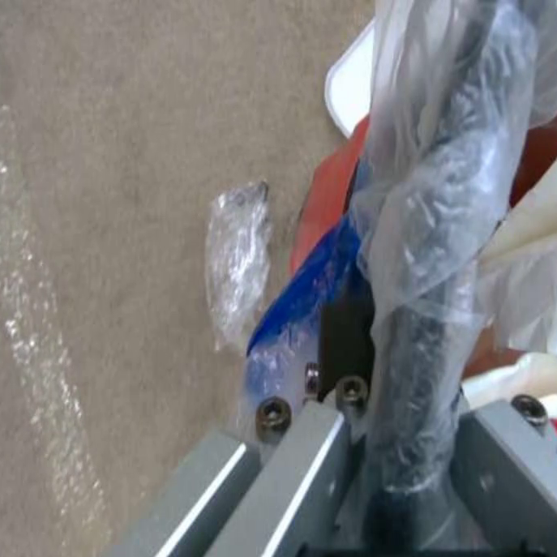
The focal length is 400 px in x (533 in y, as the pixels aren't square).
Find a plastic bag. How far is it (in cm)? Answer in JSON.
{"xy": [237, 229], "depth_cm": 42.5}
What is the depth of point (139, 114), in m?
0.419
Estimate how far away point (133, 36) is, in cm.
42.1
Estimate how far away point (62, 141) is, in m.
0.392
